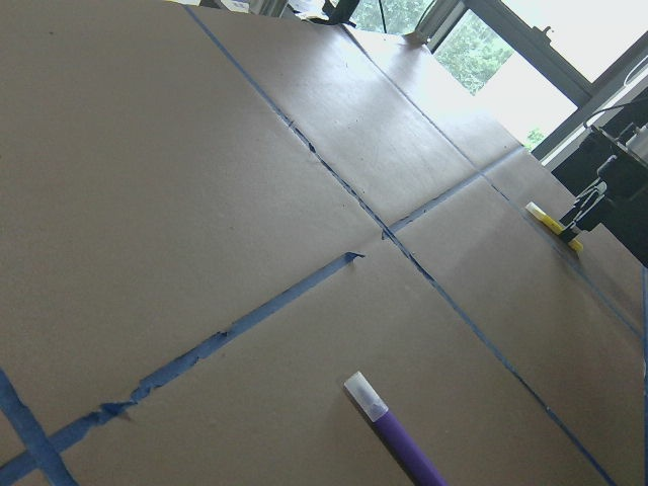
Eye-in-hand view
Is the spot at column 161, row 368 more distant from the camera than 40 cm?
No

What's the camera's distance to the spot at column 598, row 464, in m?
0.49 m, roughly.

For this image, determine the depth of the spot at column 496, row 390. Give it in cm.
47 cm or so.

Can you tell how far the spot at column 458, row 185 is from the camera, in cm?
About 76 cm from the camera.

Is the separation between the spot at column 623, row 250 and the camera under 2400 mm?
Yes

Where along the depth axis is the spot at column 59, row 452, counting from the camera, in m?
0.23 m.

